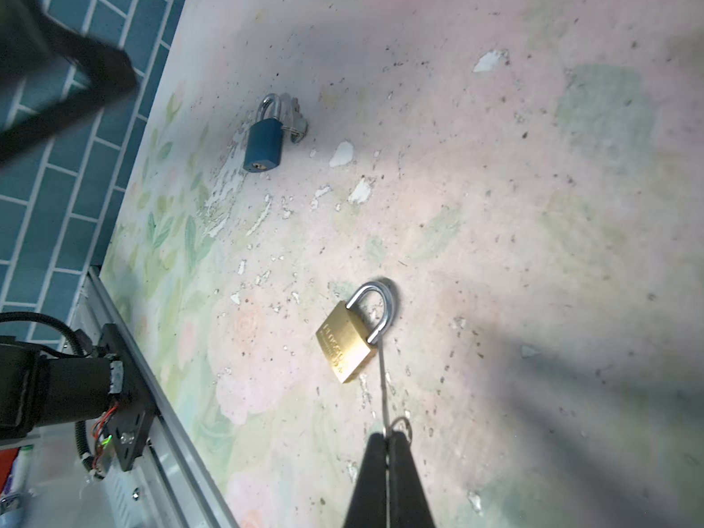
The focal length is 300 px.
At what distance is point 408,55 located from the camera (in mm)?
191

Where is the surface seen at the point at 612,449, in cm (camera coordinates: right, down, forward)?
(9.0, 6.0, 9.3)

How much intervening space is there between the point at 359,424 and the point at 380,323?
0.053m

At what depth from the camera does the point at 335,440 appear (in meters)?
0.171

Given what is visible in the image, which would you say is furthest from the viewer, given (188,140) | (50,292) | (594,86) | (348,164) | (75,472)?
(50,292)

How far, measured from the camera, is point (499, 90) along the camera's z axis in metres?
0.146

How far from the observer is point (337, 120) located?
8.83 inches

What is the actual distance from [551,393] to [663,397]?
0.109ft

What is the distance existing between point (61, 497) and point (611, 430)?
659 mm

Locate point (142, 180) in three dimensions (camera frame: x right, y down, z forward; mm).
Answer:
(-312, -116, 499)

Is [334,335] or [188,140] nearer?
[334,335]

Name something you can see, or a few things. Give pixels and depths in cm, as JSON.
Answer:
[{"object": "blue padlock", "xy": [264, 145], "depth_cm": 25.9}, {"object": "brass padlock", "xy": [345, 343], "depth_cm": 16.7}, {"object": "key", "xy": [382, 390], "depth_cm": 15.7}]

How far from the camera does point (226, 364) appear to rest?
0.844 feet

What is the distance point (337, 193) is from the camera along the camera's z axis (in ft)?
0.687

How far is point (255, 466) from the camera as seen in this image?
0.212m

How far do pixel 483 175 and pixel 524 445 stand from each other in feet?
0.369

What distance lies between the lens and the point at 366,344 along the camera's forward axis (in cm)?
16.0

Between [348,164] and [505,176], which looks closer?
[505,176]
